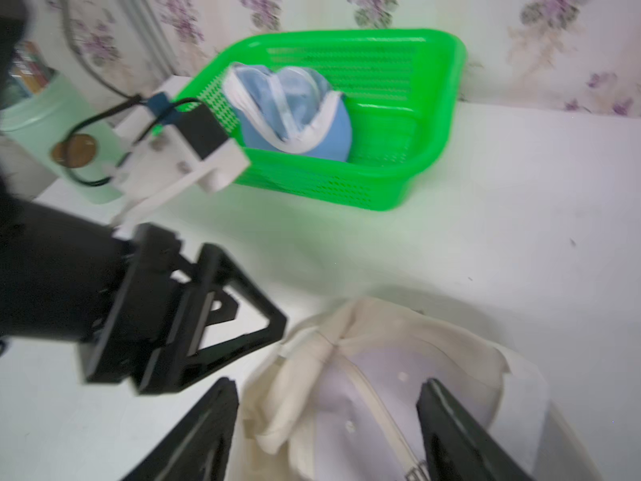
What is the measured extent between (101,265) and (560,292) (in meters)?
0.356

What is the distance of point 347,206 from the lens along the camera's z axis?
0.354m

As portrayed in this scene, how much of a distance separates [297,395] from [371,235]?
0.602 feet

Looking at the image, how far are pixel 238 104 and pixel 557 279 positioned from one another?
44.3 cm

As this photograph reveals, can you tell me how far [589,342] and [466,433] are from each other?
0.255 metres

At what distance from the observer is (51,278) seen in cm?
11.3

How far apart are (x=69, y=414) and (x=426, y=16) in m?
0.643

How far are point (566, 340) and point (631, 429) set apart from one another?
6.2cm

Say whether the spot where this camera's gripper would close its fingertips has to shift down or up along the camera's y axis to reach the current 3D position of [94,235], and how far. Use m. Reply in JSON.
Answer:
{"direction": "up", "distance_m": 0.052}

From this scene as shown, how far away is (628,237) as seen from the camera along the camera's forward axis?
0.269m

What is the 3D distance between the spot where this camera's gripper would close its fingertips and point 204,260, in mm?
85

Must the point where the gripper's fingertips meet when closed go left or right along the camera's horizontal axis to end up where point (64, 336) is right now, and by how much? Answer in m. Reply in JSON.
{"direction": "left", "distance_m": 0.115}

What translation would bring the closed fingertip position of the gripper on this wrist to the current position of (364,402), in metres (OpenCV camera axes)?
(0.037, 0.078, 0.135)

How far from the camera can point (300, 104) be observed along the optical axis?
15.78 inches

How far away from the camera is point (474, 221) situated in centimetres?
30.9

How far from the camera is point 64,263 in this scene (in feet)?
0.383

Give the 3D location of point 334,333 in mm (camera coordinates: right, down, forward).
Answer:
(12, 70, 220)

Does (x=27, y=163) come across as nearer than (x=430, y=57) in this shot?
No

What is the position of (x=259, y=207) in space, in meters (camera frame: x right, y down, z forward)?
(-0.086, -0.045, 0.384)

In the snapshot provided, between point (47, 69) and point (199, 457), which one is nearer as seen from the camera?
point (199, 457)

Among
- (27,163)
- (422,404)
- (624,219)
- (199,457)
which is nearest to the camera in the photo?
(199,457)

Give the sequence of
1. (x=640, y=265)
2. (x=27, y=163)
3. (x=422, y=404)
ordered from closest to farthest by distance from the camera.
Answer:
1. (x=422, y=404)
2. (x=640, y=265)
3. (x=27, y=163)

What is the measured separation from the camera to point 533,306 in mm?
252

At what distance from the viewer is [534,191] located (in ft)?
1.036

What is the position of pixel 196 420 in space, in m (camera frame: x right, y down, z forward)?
(-0.032, 0.044, 0.071)

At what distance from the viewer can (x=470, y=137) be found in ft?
1.241

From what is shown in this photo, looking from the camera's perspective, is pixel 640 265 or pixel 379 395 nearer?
pixel 379 395
